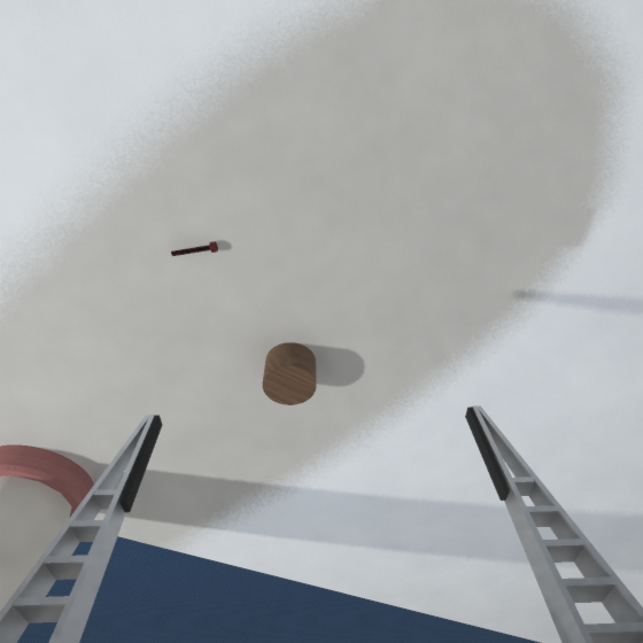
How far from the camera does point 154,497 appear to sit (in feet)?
1.18

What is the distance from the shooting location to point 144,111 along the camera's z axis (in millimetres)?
187

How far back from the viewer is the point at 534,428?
0.32 meters

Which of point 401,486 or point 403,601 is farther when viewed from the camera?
point 403,601

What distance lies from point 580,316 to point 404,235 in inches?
4.93

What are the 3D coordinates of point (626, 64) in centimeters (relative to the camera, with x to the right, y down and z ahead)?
(13.0, -11.0, 17.9)

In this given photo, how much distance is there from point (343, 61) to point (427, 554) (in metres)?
0.43

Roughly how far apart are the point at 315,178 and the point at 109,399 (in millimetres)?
207

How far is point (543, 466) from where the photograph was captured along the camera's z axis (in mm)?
343

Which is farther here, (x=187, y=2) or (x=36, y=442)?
(x=36, y=442)

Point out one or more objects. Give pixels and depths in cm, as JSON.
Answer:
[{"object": "cylinder", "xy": [289, 373], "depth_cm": 24.9}, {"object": "bolt", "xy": [198, 249], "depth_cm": 22.1}]

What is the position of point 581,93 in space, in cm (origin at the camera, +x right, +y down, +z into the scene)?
(11.5, -10.1, 18.6)

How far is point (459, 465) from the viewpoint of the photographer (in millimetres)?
340

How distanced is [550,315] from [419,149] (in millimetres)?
133

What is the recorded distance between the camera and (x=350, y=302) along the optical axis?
247mm

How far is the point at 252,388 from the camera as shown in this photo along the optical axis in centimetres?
28.6

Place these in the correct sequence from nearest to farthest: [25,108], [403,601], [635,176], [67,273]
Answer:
1. [25,108]
2. [635,176]
3. [67,273]
4. [403,601]

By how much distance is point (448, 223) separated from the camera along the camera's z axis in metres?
0.22
